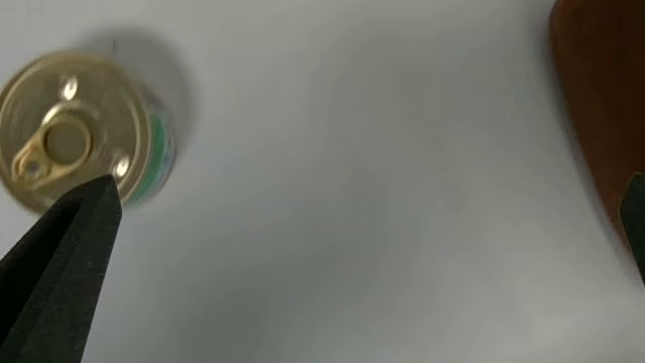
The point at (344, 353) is 0mm above the table.
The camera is 280mm above the table.
